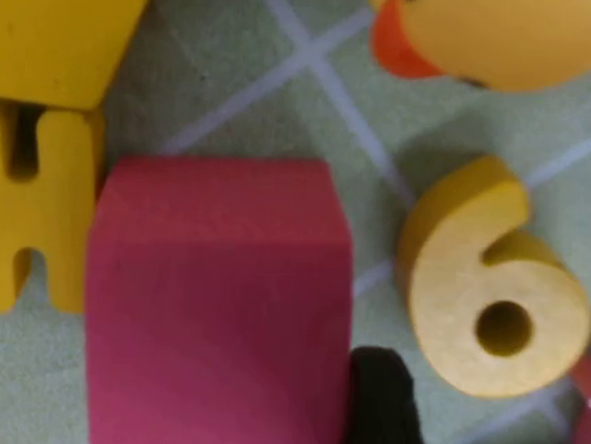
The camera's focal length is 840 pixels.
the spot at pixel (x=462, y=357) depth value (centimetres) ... 13.7
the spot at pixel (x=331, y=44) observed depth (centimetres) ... 13.0
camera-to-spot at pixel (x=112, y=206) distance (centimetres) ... 11.0
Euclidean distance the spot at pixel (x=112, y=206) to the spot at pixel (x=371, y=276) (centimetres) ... 5.2
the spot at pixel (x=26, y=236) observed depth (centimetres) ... 12.5
